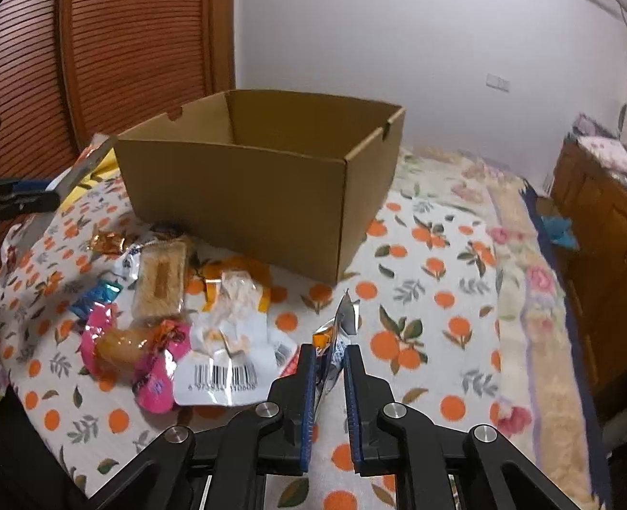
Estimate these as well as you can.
The distance from the camera to the surface at (364, 439) comes out to 2.5 inches.
The real-world distance between the surface at (364, 439) and the surface at (452, 58) is approximately 83.5 inches.
The range from the camera to the surface at (452, 58) is 57.5 inches.
The distance separating the surface at (506, 209) and the surface at (221, 42) is roughly 84.2 inches.
distance from the surface at (220, 148) to the surface at (120, 157) is roughly 7.1 inches
In camera coordinates, the surface at (220, 148) has a depth of 8.7 inches.
Along the camera's viewing axis, the surface at (120, 157) is 11.6 inches out.
